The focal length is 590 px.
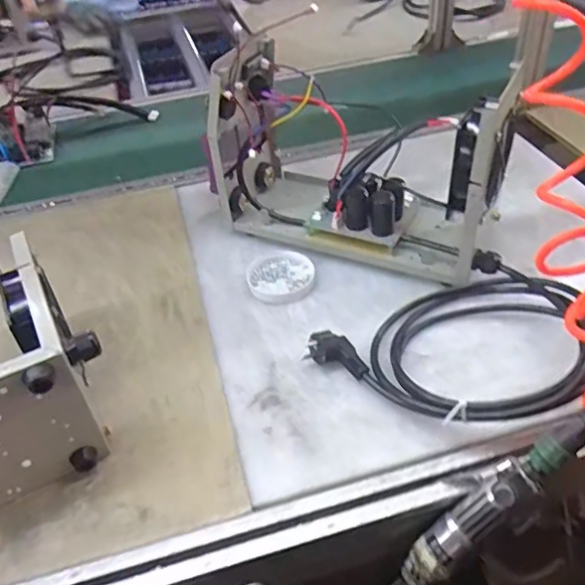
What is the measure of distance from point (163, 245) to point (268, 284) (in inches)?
7.52

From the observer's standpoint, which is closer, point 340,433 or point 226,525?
point 226,525

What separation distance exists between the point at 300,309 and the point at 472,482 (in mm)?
292

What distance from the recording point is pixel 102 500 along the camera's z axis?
1.799ft

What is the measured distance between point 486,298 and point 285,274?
257mm

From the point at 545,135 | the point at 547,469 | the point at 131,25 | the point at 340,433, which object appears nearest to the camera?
the point at 547,469

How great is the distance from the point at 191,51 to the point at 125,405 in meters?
1.786

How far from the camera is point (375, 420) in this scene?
0.595 metres

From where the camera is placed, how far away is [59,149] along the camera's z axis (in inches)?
44.18

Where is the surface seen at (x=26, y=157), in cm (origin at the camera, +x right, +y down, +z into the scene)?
(-49.0, -24.8, 108.2)

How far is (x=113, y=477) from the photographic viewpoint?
0.570 metres

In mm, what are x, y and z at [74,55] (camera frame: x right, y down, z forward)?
(-565, -613, 1520)

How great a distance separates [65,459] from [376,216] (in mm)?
468

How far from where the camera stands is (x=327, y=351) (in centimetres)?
64.2

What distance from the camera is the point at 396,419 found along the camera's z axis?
1.955 ft

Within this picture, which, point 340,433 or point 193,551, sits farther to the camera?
point 340,433

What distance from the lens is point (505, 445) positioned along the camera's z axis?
0.554 m

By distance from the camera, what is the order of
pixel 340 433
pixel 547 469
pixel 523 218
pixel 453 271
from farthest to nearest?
1. pixel 523 218
2. pixel 453 271
3. pixel 340 433
4. pixel 547 469

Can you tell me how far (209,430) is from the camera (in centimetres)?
60.3

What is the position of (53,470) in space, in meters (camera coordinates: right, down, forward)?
(-0.229, 0.170, 0.562)

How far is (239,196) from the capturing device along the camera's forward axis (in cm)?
88.1

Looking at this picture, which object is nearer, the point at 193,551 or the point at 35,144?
the point at 193,551

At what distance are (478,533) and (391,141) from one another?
506 mm
